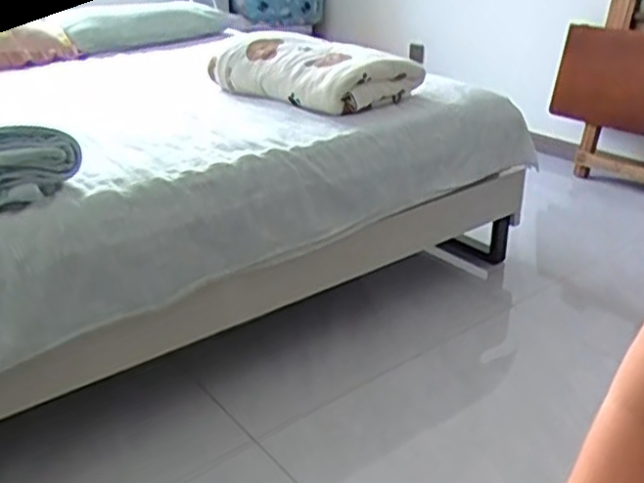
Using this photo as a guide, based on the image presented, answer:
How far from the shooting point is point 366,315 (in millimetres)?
1649

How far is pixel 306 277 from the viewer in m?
1.53

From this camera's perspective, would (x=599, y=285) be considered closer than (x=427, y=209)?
No

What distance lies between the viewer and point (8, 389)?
118.1cm

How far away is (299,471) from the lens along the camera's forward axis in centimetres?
157.6

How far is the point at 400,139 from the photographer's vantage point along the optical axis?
61.37 inches

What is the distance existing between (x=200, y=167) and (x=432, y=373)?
2.659 feet

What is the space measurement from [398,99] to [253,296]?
2.209 ft

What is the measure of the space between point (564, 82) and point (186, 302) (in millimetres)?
2018

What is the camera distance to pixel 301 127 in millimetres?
1570

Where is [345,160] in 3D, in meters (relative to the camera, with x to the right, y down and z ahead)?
(0.050, -0.177, 1.482)

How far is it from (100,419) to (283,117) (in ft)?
2.60

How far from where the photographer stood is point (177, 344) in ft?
4.57

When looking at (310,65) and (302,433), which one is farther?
(310,65)

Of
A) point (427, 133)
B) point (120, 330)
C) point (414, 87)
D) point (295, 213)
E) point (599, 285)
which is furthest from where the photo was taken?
point (599, 285)

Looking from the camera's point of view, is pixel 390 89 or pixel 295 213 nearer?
pixel 295 213

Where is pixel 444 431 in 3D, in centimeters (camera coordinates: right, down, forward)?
(36.6, 56.8, 201.3)

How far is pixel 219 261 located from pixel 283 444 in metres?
0.44

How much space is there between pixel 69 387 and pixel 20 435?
5.01 inches

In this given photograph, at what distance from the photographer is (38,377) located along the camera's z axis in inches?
47.72

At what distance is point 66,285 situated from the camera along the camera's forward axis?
1161 millimetres

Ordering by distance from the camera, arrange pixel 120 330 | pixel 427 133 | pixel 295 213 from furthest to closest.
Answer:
pixel 427 133
pixel 295 213
pixel 120 330

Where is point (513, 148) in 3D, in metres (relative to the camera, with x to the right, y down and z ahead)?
(0.523, -0.256, 1.847)
